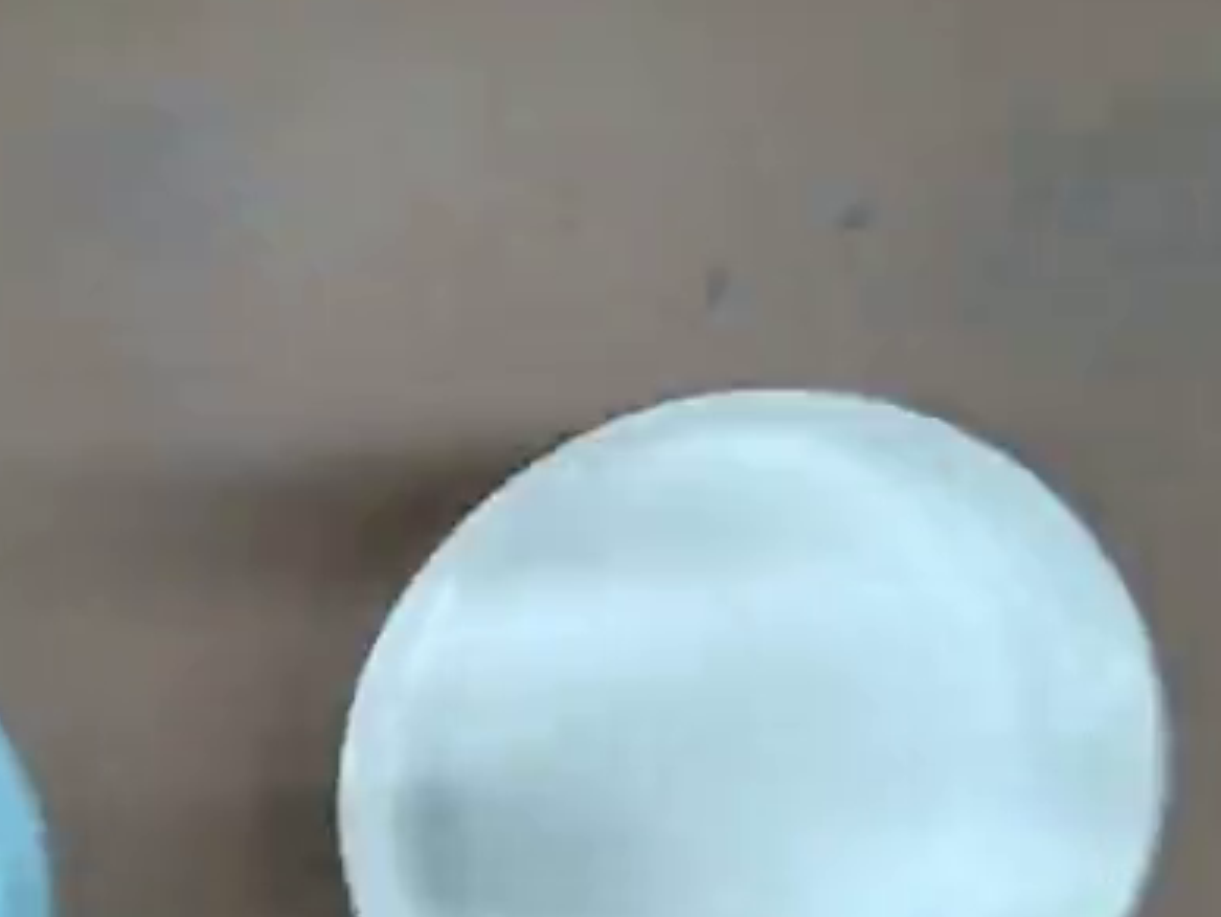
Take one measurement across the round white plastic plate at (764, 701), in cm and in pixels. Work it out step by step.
Real size ≈ 18.9 cm
Opposite edges: (339, 785), (1161, 762)
Size in pixels = √((1161 − 339)² + (785 − 762)²) = 822 px
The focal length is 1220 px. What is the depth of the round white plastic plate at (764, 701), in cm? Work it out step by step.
Distance from the camera = focal length × real size ÷ size in pixels = 1220 × 18.9 ÷ 822 = 28.1 cm
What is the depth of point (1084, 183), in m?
0.261
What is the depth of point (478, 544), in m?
0.269
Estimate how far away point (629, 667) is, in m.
0.282
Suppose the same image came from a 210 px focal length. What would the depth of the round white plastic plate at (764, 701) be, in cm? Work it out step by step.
Distance from the camera = focal length × real size ÷ size in pixels = 210 × 18.9 ÷ 822 = 4.8 cm
